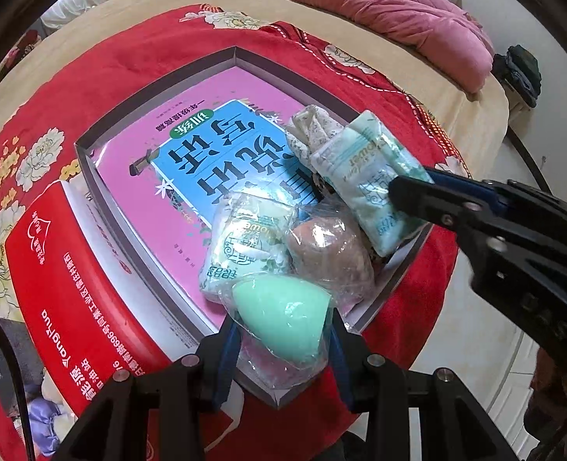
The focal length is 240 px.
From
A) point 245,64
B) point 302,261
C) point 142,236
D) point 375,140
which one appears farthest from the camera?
point 245,64

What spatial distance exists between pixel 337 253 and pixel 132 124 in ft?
0.802

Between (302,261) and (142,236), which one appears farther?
(142,236)

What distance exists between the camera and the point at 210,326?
0.152 meters

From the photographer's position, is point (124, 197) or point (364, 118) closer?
point (364, 118)

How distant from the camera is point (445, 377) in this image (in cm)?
5.6

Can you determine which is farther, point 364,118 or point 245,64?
point 245,64

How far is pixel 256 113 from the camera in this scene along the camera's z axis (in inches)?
8.90

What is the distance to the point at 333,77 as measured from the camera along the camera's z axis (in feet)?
0.868

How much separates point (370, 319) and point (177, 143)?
0.221 metres

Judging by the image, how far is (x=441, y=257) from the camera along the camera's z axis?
198mm

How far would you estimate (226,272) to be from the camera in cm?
14.1

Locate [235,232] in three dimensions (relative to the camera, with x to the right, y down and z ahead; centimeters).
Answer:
(-3.1, 0.1, 15.1)

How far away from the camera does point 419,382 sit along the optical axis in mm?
60

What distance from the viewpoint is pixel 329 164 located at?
13.7 cm

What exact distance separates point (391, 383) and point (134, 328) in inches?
4.00

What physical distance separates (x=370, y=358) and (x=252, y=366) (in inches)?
2.66

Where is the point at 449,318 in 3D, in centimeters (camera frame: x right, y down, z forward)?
(61.5, 30.7, 68.0)

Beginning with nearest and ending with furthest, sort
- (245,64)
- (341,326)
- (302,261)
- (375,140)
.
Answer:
(341,326) → (375,140) → (302,261) → (245,64)

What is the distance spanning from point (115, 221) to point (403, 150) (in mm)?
206

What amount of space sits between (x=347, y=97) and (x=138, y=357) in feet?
0.985

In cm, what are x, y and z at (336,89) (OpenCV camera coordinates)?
(6.3, -17.1, 24.7)

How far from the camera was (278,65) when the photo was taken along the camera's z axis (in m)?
0.223
